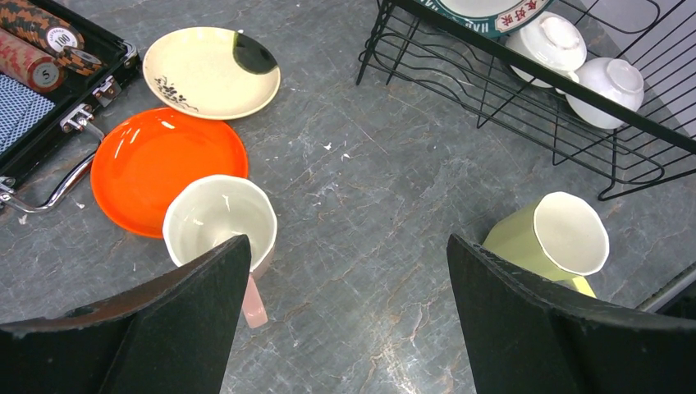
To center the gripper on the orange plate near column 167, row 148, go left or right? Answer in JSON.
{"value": "left"}
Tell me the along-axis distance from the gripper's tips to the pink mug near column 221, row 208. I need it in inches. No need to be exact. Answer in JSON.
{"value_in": 4}
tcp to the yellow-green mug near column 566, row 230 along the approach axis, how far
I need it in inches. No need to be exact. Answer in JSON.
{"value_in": 5}
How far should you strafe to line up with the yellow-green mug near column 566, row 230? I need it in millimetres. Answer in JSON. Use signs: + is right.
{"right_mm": 223}
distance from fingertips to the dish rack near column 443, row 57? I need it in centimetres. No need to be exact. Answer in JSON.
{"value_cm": 41}
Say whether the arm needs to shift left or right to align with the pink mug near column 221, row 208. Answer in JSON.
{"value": "left"}
